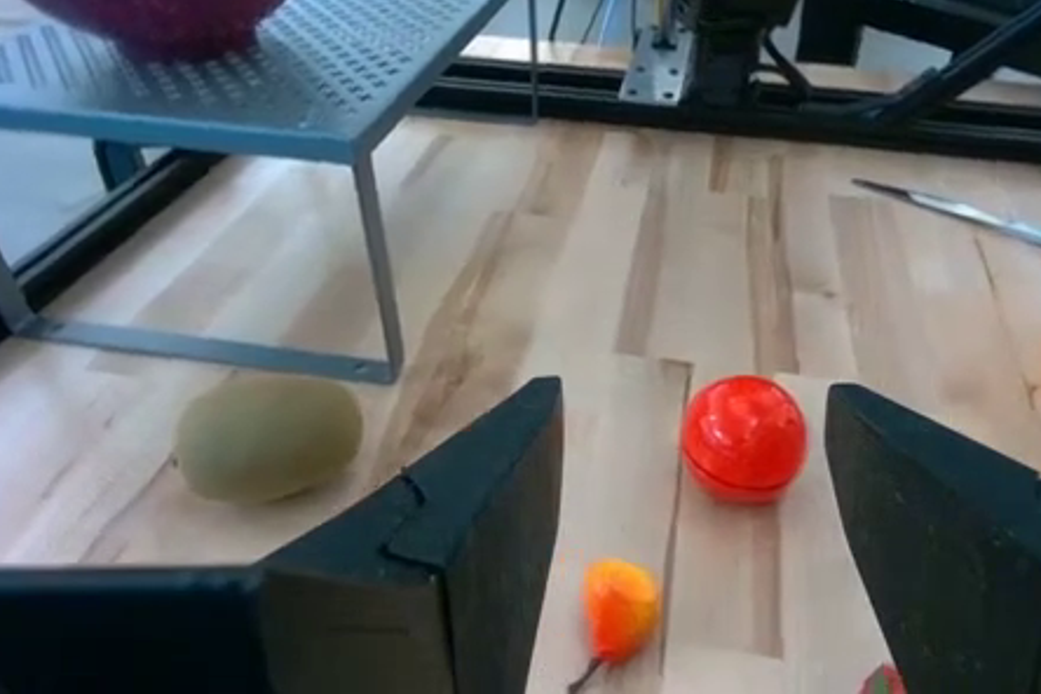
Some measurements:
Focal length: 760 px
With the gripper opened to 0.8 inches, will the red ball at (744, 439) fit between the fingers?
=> no
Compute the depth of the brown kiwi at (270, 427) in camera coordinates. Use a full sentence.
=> The brown kiwi at (270, 427) has a depth from the camera of 11.8 inches.
